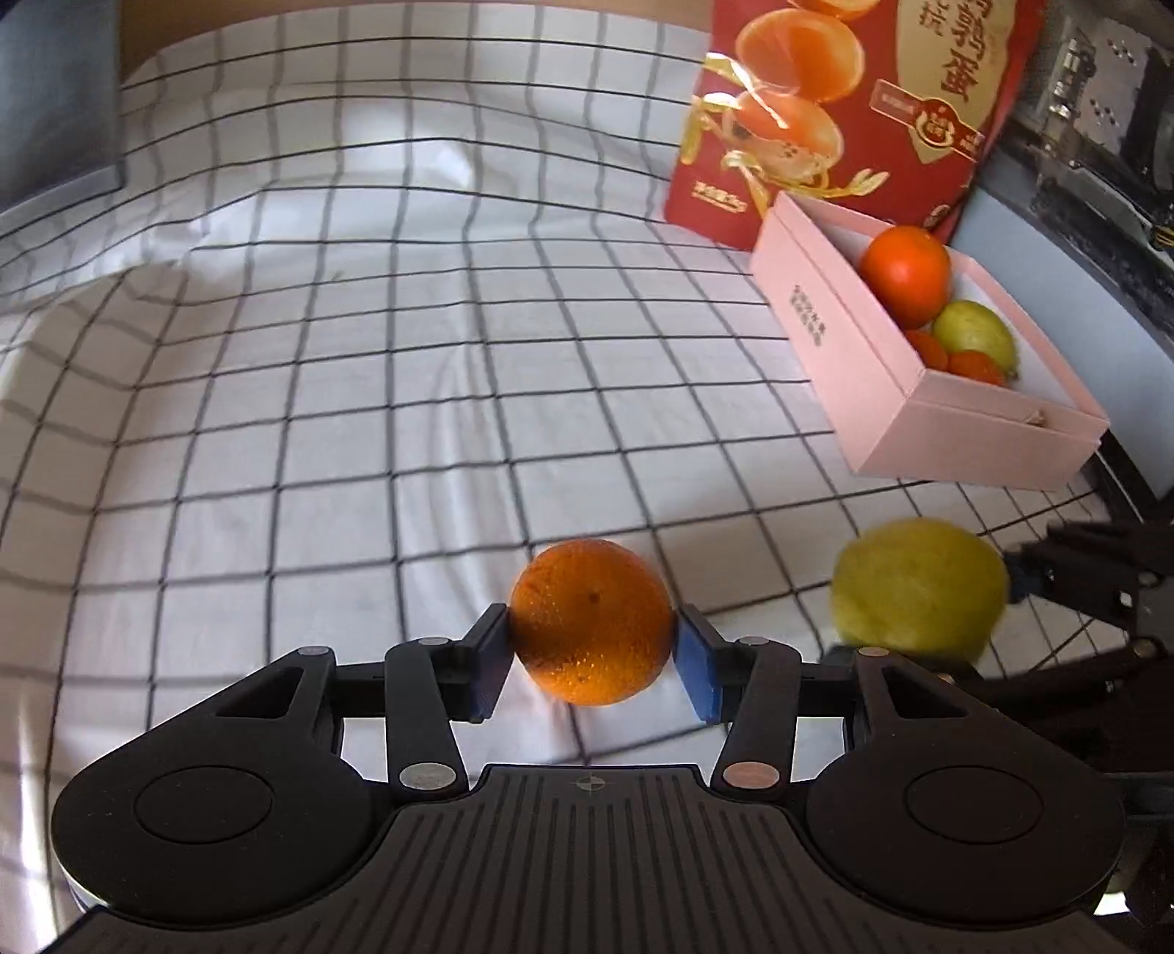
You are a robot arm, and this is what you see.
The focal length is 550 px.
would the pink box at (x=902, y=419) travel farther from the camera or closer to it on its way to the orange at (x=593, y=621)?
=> closer
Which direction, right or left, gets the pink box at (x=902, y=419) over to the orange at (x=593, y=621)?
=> left
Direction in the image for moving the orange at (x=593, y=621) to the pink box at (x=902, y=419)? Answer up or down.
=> up
